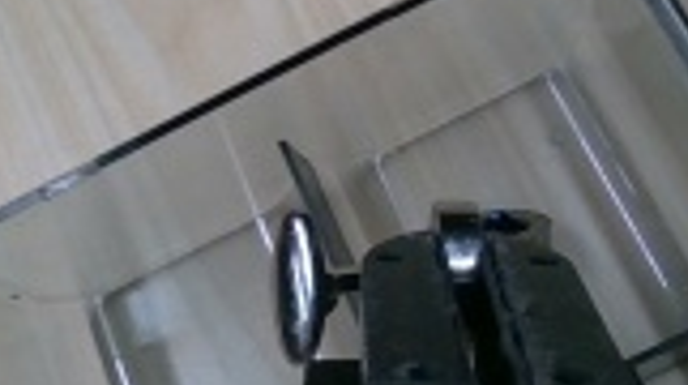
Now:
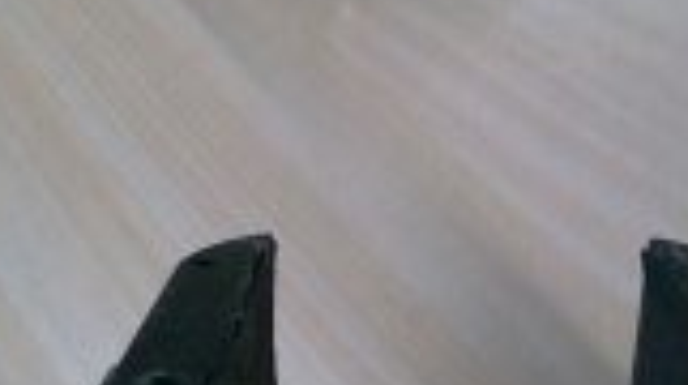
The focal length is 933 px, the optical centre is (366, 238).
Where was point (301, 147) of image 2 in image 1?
out of view
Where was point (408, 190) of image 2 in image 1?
out of view
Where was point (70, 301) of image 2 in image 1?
out of view
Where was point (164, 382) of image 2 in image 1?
on the gripper
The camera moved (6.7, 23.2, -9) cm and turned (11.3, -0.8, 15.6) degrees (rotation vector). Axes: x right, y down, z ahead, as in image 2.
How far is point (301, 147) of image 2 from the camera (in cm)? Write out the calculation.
Match in image 1: out of view, so can't triangulate
Depth ~ 17.5 cm
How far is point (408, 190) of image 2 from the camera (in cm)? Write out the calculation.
Match in image 1: out of view, so can't triangulate
Depth ~ 16.5 cm
